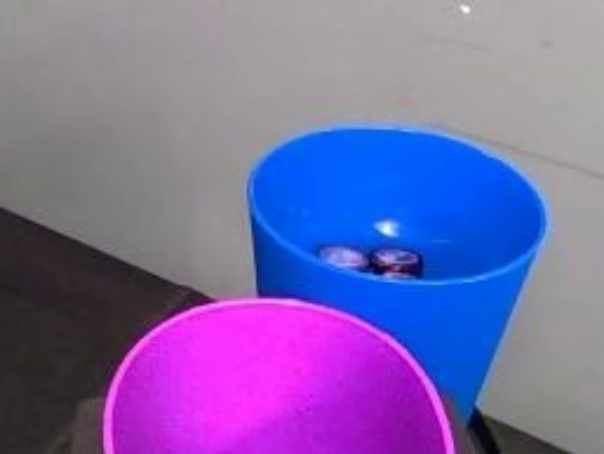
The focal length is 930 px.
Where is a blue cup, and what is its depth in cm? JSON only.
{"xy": [365, 189], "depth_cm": 22.7}
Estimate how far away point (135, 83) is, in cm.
79.8
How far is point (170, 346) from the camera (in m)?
0.156
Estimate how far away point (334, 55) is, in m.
0.660
